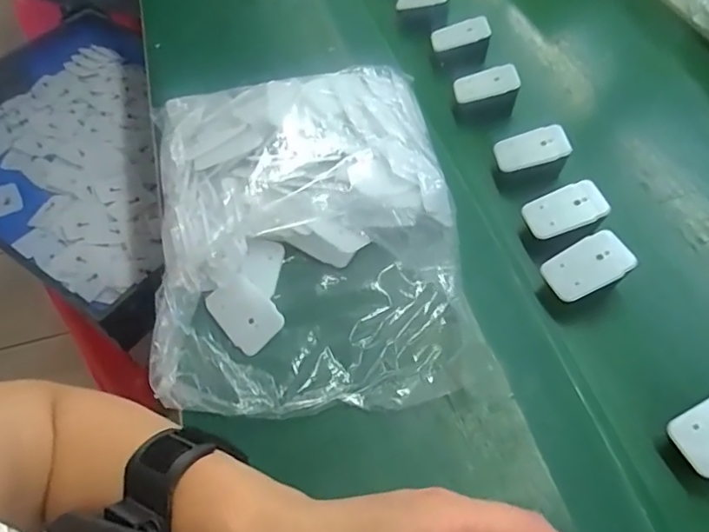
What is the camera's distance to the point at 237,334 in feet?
1.486

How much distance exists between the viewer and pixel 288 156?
48.3cm

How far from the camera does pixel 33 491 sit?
0.942 feet

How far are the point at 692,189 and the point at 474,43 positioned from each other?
28.6 cm

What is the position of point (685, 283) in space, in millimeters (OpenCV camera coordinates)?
(292, 16, 482)

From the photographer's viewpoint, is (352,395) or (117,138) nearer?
(352,395)

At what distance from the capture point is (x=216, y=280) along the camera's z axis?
470 millimetres

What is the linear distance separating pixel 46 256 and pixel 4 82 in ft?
1.338

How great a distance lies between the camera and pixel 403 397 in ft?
1.358

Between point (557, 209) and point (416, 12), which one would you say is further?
point (416, 12)

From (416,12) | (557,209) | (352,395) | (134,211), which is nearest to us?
(352,395)

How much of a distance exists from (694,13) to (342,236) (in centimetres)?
53.0

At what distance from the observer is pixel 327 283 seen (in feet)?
1.561

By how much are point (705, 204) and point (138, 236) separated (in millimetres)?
709

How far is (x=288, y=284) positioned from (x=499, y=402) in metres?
0.200

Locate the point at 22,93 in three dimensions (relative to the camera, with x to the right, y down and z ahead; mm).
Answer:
(-596, -309, 981)

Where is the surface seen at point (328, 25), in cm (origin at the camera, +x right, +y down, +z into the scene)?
(-3.6, -33.7, 76.8)

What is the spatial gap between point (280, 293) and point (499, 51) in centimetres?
40.0

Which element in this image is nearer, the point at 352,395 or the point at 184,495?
the point at 184,495

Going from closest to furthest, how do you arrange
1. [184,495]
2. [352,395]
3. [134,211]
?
1. [184,495]
2. [352,395]
3. [134,211]

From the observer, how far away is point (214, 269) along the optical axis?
1.539ft

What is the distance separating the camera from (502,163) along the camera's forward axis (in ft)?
1.771

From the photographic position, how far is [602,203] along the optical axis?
0.479 metres
